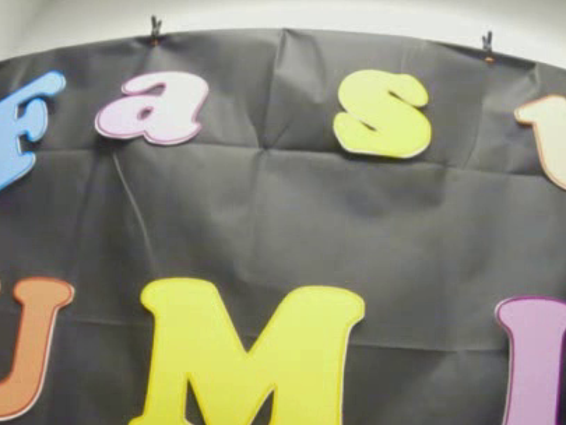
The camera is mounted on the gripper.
(1) In terms of depth, which comes first from the camera: the surface at (407, 196) or the surface at (438, 362)?
Solution: The surface at (438, 362)
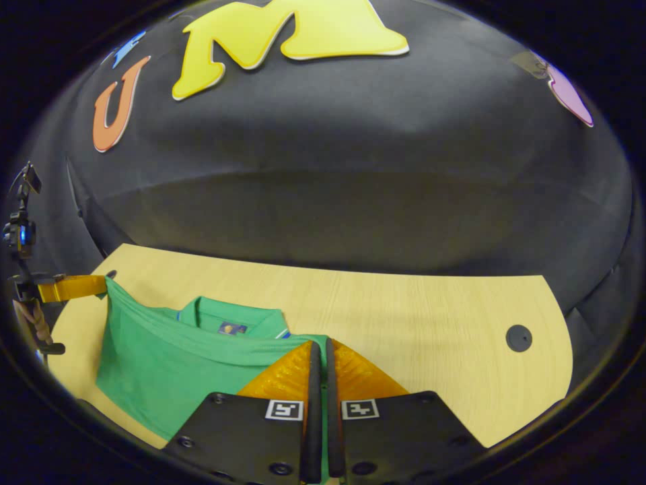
(2) In terms of depth, which comes first from the camera: the surface at (470, 380) or the collar at pixel (231, 316)?
Solution: The surface at (470, 380)
